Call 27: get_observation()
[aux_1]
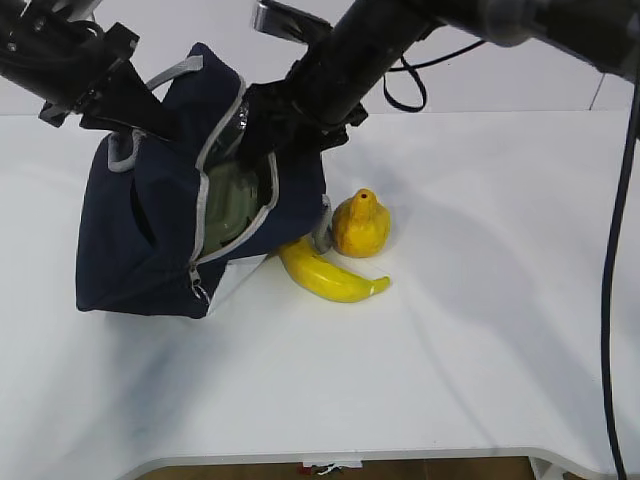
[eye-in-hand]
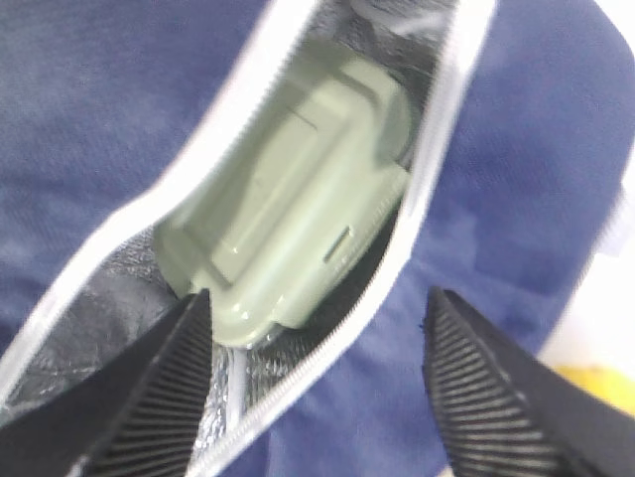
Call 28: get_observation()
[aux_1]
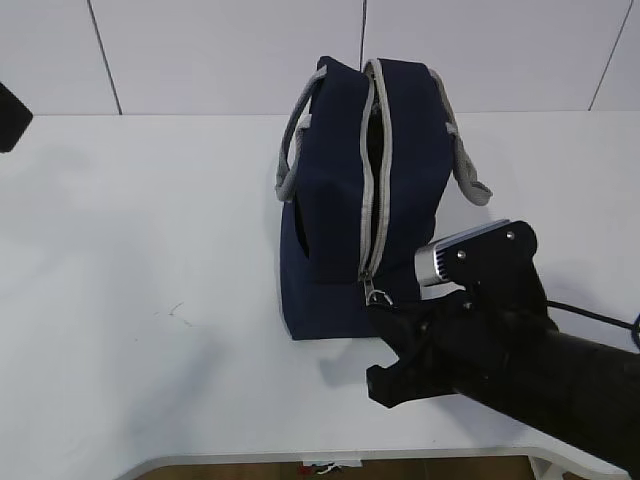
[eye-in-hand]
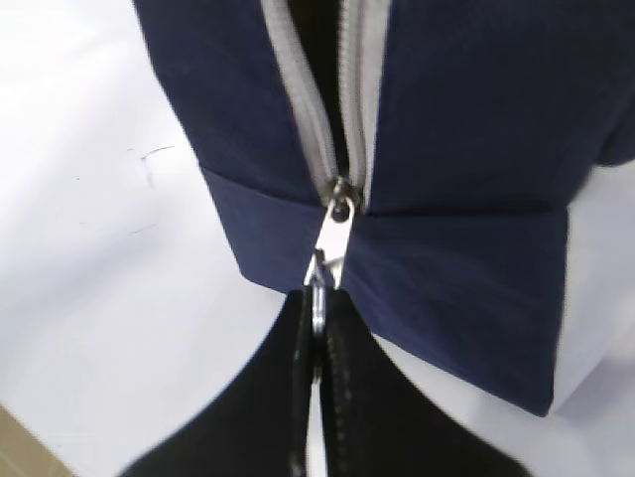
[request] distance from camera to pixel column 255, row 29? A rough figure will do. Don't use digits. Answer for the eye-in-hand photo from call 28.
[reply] Four inches.
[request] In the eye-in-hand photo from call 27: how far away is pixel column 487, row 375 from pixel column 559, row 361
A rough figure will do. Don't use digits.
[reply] Six inches.
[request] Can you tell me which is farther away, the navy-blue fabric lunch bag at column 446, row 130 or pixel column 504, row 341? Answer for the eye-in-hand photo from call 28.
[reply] Pixel column 504, row 341.
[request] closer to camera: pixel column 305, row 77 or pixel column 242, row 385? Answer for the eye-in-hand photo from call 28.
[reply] Pixel column 242, row 385.
